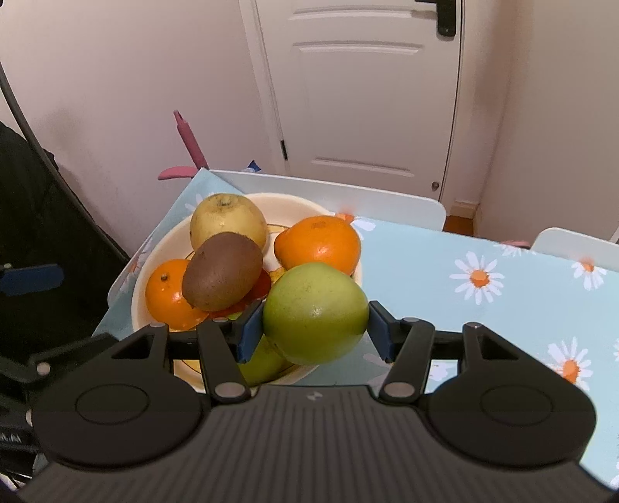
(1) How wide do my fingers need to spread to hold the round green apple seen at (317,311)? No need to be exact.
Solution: 46 millimeters
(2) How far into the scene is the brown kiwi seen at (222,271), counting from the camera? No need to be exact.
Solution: 186 millimeters
